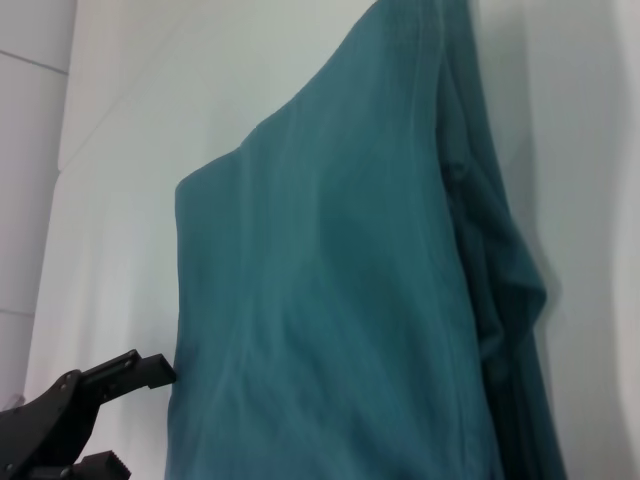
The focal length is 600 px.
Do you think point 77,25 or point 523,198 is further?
point 77,25

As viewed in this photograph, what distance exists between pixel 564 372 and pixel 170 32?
0.531 metres

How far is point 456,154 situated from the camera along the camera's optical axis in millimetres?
240

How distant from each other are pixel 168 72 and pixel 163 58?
2.9 centimetres

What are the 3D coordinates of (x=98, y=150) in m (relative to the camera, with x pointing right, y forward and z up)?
(-0.281, 0.752, 0.113)

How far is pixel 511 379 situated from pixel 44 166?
36.21 inches

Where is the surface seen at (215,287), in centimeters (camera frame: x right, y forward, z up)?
(-7.1, 38.7, -2.9)

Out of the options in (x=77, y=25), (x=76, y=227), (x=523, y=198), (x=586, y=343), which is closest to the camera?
(x=586, y=343)

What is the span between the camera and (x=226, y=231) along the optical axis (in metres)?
0.390

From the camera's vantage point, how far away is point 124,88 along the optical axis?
2.325ft

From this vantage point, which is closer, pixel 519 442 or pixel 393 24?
pixel 519 442

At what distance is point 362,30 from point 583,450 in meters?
0.201

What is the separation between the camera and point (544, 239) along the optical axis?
22.2 cm

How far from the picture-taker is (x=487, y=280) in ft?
0.746

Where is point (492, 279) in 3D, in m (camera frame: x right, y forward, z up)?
(0.062, 0.228, -0.014)

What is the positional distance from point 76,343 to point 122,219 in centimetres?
16.2

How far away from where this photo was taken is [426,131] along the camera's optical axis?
249mm

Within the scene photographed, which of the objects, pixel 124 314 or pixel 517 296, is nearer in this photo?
pixel 517 296

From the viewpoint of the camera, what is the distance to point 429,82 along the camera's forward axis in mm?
254

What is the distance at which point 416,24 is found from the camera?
0.867 feet

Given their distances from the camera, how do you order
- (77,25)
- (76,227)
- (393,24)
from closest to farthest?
(393,24) → (76,227) → (77,25)

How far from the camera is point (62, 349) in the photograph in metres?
0.723

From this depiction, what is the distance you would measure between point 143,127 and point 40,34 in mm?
504
